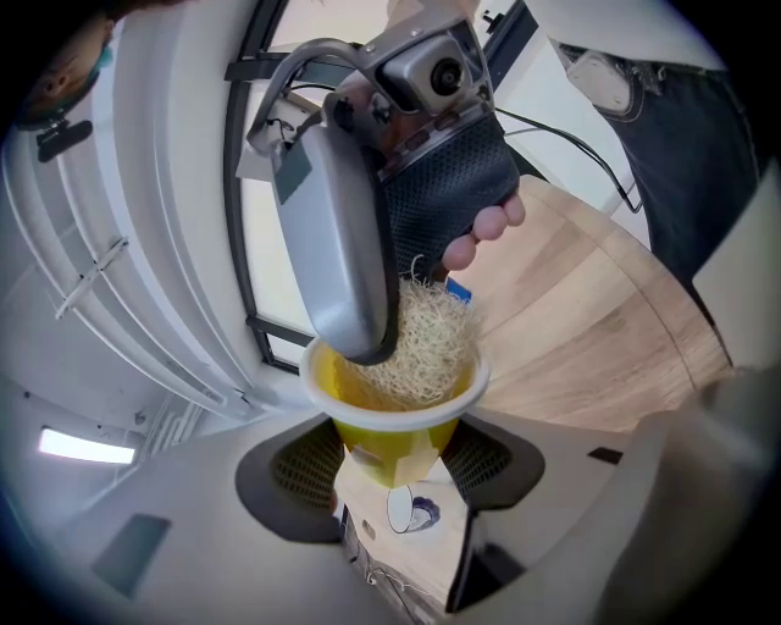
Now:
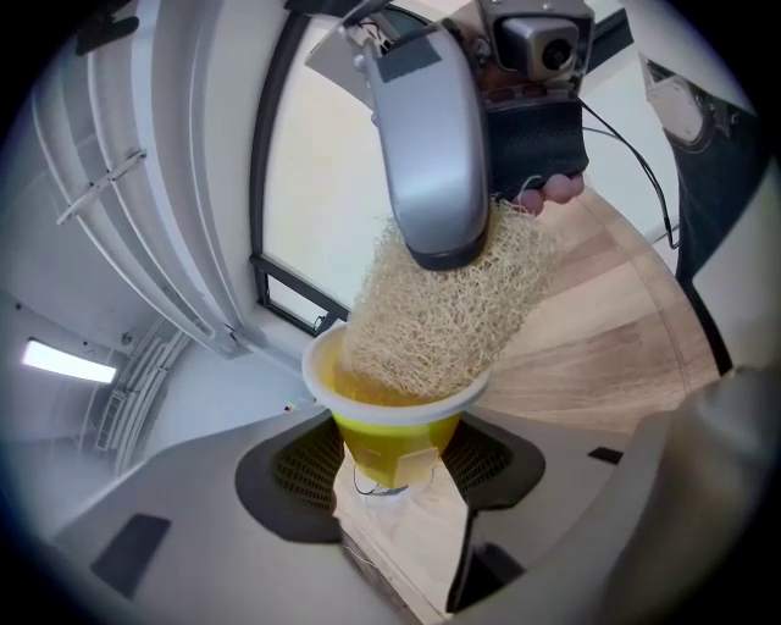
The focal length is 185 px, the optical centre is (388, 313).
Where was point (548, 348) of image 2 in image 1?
[540, 356]
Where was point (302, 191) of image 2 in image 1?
[281, 249]
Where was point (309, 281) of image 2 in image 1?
[308, 331]
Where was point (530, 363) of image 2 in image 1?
[527, 374]
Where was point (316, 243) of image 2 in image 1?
hidden
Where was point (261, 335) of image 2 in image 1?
[272, 392]
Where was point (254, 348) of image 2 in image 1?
[268, 407]
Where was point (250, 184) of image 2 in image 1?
[232, 253]
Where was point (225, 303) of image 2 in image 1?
[230, 368]
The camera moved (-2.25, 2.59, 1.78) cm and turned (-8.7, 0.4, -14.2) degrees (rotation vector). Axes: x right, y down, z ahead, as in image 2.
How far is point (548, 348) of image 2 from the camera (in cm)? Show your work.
Match in image 1: (540, 356)
Lens distortion: too large to triangulate
Depth ≈ 18.6 cm
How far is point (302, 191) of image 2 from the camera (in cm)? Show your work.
Match in image 1: (281, 249)
Lens distortion: too large to triangulate
Depth ≈ 86.6 cm
